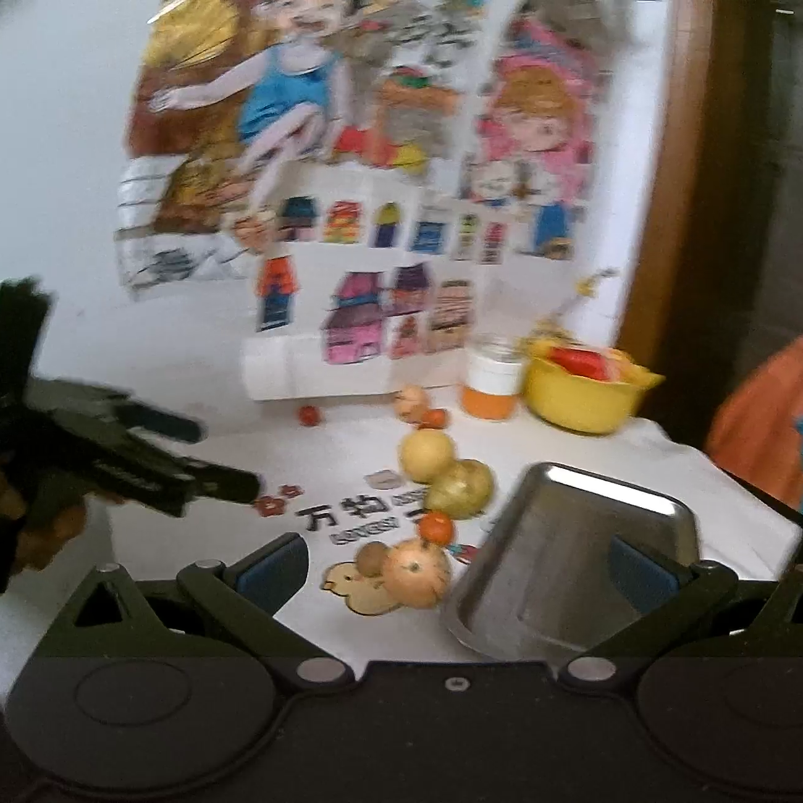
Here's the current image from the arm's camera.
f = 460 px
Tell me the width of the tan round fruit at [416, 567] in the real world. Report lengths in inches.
That'd be about 2 in.
